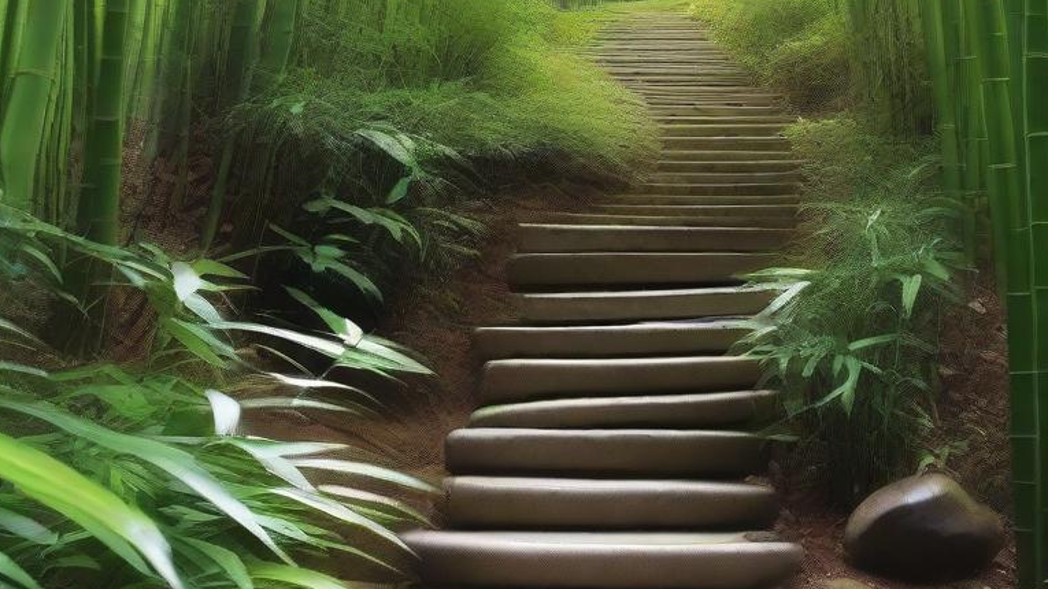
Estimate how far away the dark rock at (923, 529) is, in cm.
212.7
